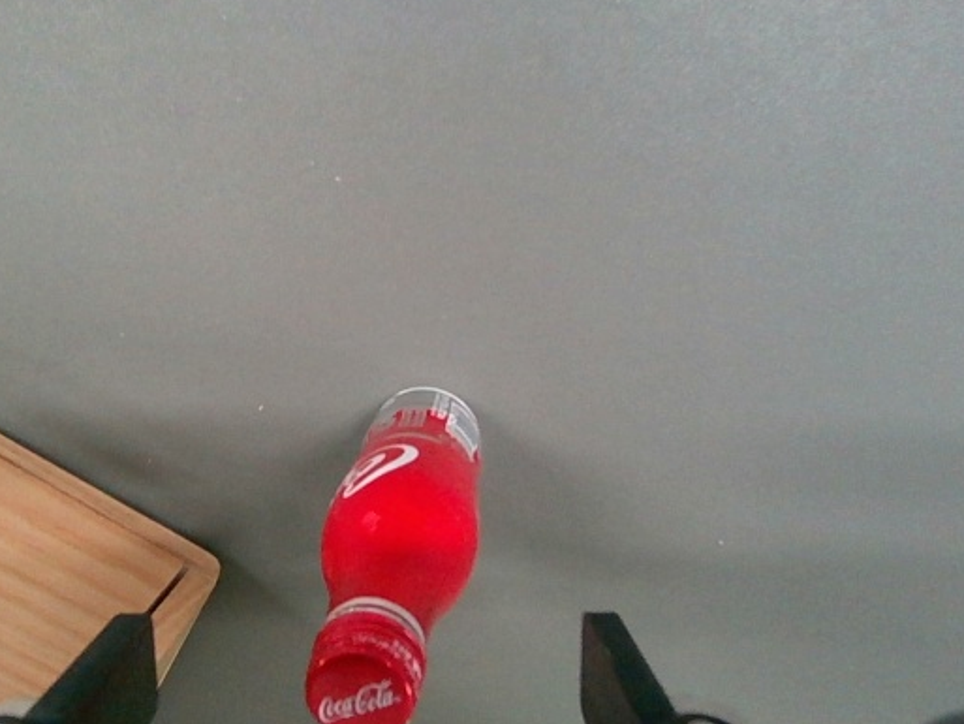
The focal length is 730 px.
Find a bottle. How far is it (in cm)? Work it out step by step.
Position in the image: (401, 566)
Edge pixels: (321, 535), (462, 594)
Apparent size = √((462 - 321)² + (594 - 535)²) = 153 px
Real size ≈ 4.7 cm
Distance from the camera = focal length × real size / apparent size = 730 × 4.7 / 153 = 22.4 cm
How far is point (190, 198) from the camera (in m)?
0.325
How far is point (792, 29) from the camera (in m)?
0.287
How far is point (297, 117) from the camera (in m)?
0.312
